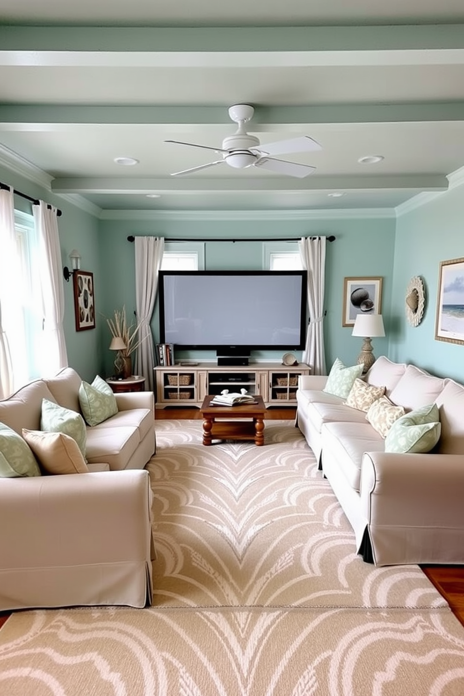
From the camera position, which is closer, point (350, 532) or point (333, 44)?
point (333, 44)

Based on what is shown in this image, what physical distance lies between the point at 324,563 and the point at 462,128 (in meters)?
2.86

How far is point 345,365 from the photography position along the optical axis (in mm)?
5562

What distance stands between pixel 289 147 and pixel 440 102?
104cm

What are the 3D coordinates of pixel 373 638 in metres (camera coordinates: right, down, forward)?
(0.64, 1.30, 1.71)

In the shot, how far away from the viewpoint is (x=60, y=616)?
6.06 ft

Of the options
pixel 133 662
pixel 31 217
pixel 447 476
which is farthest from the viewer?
pixel 31 217

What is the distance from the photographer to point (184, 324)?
5.40m

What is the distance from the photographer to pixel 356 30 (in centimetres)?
178

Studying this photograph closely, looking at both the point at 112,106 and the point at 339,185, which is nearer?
the point at 112,106

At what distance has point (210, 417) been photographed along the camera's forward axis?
3785 mm

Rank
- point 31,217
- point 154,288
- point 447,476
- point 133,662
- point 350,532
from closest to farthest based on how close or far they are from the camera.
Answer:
point 133,662 < point 447,476 < point 350,532 < point 31,217 < point 154,288

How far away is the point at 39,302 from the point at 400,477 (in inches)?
132

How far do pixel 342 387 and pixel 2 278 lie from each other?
3290 mm

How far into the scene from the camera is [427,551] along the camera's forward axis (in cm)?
218

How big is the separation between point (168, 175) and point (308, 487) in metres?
3.15

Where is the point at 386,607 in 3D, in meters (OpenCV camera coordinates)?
(0.76, 1.28, 1.88)

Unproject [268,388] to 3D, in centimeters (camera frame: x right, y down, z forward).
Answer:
(49, 55, 516)

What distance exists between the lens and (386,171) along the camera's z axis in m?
3.64

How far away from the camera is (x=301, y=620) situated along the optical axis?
1807mm

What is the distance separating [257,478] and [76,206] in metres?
3.67

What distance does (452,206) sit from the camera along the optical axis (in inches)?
147

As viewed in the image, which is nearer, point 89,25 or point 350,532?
point 89,25
